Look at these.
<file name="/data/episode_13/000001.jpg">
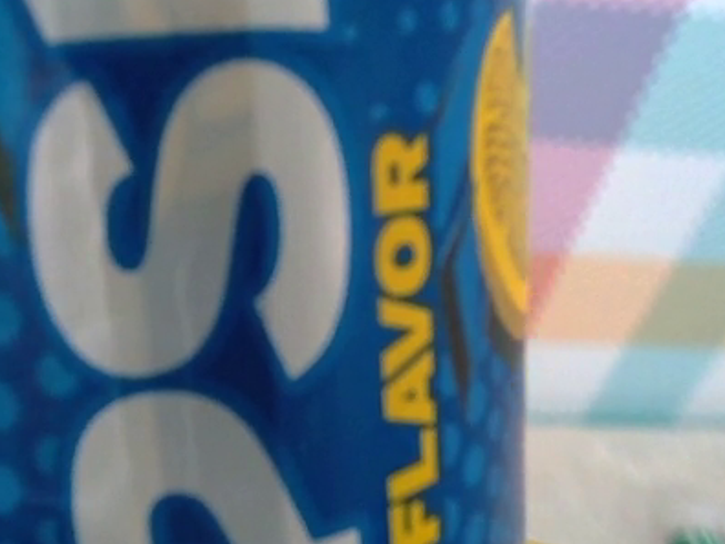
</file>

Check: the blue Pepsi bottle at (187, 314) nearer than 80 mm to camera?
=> yep
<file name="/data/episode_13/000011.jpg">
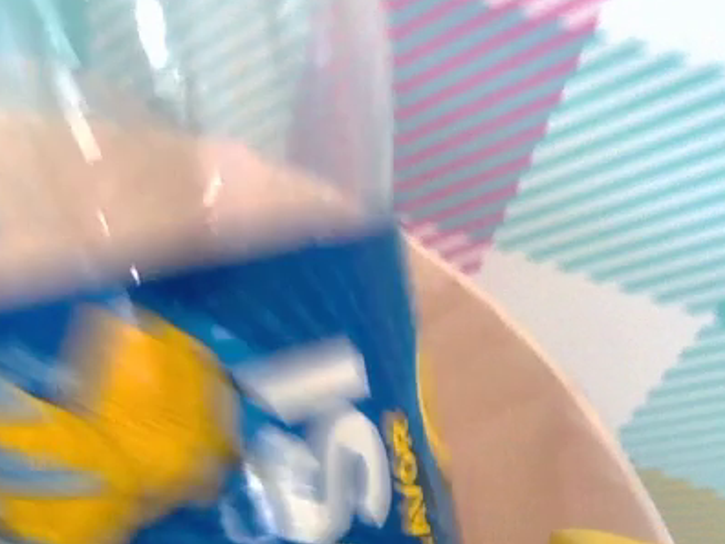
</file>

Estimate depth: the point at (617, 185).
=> around 268 mm
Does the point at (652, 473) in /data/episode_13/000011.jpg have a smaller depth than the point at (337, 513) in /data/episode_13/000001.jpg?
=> nope
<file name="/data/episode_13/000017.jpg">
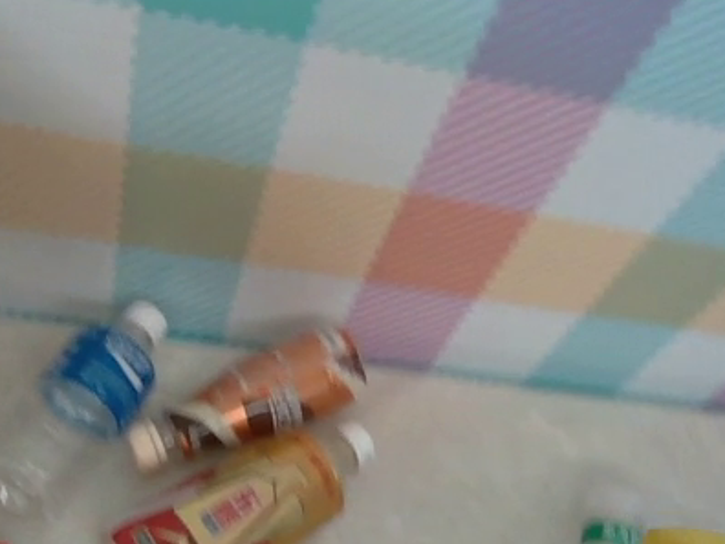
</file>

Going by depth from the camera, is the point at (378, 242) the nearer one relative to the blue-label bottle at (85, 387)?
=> nope
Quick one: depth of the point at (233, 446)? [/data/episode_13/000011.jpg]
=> around 67 mm
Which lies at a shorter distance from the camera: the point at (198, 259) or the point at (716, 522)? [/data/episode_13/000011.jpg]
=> the point at (198, 259)
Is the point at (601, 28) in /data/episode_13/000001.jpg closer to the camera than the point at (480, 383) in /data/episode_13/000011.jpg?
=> nope
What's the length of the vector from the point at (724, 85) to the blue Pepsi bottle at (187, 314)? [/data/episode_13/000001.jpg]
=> around 498 mm
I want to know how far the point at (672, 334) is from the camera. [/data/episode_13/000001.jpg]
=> around 617 mm
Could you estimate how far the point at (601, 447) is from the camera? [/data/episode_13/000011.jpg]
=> around 162 mm
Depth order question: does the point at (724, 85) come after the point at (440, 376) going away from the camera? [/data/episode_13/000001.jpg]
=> yep
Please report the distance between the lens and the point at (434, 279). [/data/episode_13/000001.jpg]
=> around 57 mm
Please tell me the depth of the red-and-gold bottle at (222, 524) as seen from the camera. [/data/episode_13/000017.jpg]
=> around 387 mm
